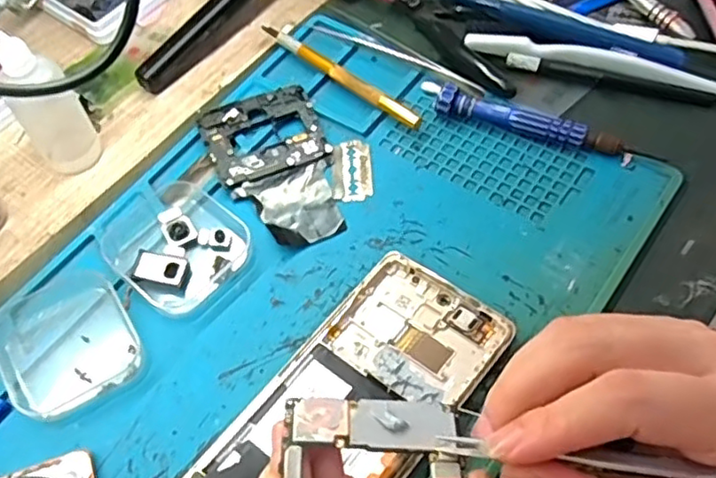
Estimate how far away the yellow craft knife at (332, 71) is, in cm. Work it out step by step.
Edges: (262, 27), (420, 127)
Physical size across the view ≈ 11.4 cm
Size in pixels = sqrt((420 - 262)^2 + (127 - 27)^2) = 187 px
Focal length ≈ 630 px
Distance from the camera = focal length * physical size / size in pixels = 630 * 11.4 / 187 = 38.4 cm
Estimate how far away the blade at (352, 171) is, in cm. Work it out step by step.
Edges: (348, 140), (355, 203)
Physical size across the view ≈ 3.5 cm
Size in pixels = sqrt((355 - 348)^2 + (203 - 140)^2) = 63 px
Distance from the camera = focal length * physical size / size in pixels = 630 * 3.5 / 63 = 35.0 cm
